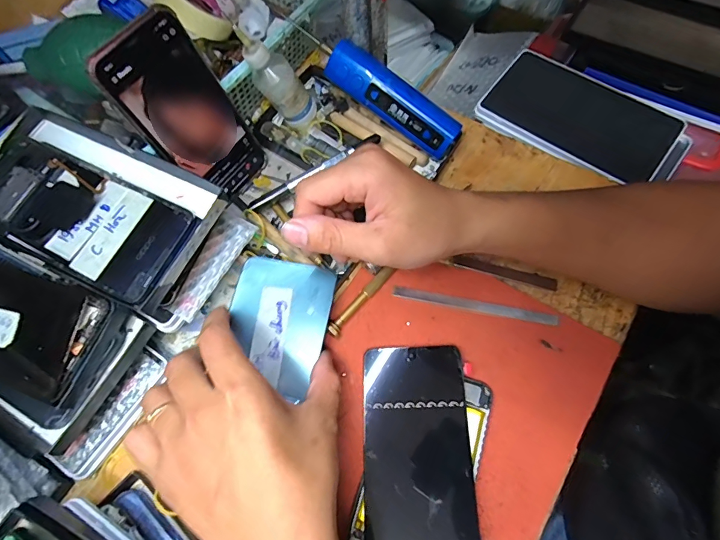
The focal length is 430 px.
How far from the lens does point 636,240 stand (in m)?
0.29

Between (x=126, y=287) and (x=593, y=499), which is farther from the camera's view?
(x=593, y=499)

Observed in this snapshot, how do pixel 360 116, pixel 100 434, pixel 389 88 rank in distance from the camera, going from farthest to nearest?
pixel 360 116 > pixel 389 88 > pixel 100 434

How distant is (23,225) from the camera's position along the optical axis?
30.8 centimetres

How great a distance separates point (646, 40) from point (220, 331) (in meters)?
0.49

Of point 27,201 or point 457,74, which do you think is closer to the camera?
point 27,201

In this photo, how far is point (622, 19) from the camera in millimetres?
455

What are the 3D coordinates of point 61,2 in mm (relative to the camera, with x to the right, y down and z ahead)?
(-273, -244, 391)

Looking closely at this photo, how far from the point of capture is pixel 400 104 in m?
0.37

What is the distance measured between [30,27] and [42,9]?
21 millimetres

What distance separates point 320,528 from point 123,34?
32.9 centimetres

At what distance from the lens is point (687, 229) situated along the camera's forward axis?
0.28 m

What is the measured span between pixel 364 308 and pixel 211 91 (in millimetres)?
212

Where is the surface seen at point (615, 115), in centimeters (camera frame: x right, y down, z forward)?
(26.5, -16.0, 44.4)

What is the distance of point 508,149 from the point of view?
1.332ft

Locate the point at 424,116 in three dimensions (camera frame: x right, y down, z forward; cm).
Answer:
(5.6, -13.4, 37.3)

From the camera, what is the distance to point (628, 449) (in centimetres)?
31.4

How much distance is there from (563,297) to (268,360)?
23.9 centimetres

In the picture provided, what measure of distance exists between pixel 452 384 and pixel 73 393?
10.18 inches

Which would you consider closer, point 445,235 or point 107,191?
point 445,235

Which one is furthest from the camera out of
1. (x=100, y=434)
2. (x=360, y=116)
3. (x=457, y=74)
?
(x=457, y=74)

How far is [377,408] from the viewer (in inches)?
12.22

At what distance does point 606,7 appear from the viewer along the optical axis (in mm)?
464
